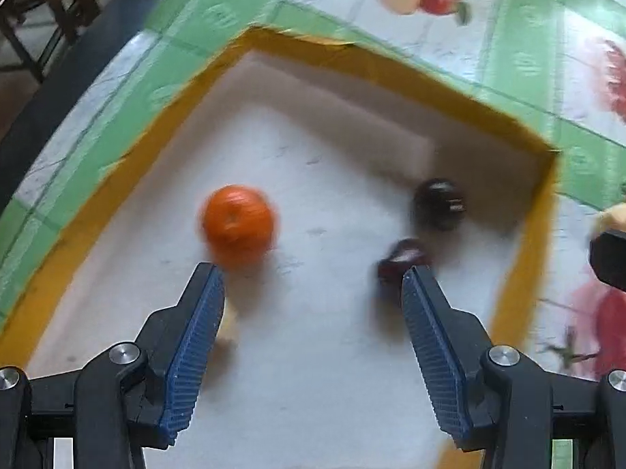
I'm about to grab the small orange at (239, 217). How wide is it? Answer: 32 millimetres
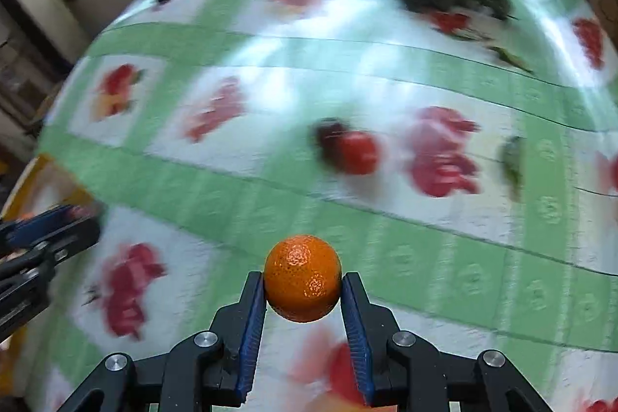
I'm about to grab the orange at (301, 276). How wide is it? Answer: 30 millimetres
